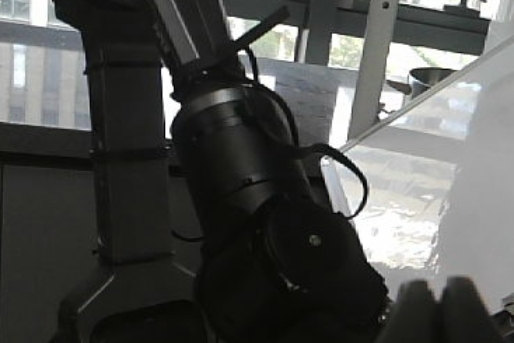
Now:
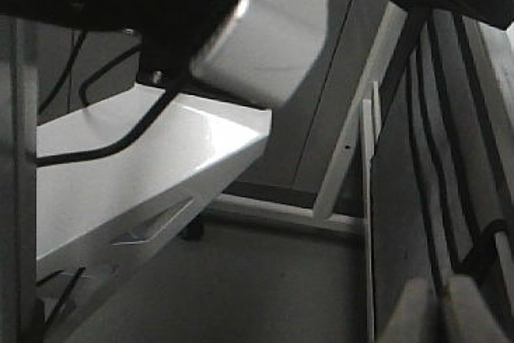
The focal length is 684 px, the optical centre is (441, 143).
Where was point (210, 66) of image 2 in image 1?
moved
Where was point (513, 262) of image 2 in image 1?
out of view
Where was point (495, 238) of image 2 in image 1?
out of view
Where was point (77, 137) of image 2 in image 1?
out of view
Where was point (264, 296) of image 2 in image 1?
out of view
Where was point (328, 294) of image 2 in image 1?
out of view
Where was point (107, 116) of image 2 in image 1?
out of view
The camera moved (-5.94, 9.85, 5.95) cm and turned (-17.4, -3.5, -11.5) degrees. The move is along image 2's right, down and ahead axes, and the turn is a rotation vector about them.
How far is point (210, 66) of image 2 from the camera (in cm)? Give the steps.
Match in image 1: it moved, so can't triangulate
Estimated depth ≈ 14.9 cm
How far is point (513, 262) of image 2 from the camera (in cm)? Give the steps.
Match in image 1: out of view, so can't triangulate
Estimated depth ≈ 45.3 cm
